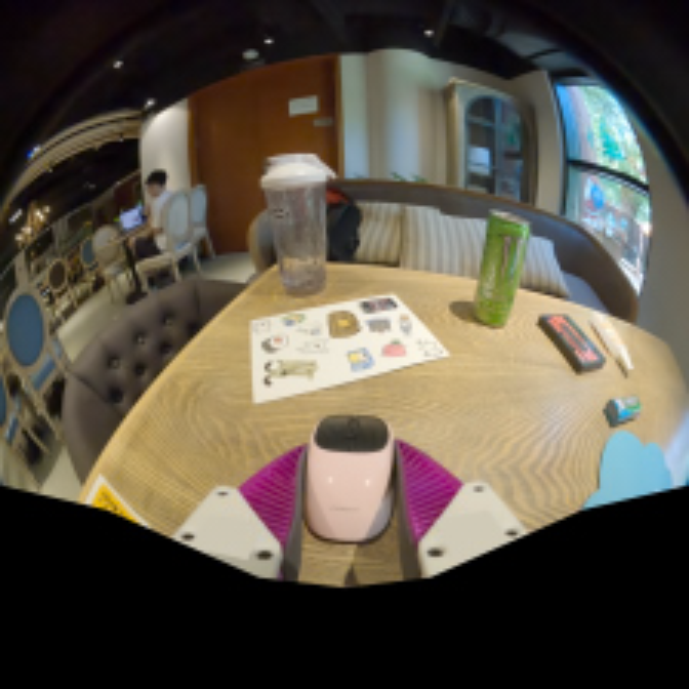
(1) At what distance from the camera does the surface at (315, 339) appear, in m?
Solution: 0.323
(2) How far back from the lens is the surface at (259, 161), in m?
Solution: 2.386
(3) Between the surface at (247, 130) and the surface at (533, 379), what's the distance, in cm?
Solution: 337.8
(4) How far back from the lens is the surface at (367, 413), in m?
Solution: 0.234
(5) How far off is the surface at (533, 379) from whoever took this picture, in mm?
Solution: 249
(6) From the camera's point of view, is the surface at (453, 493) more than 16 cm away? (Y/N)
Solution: N
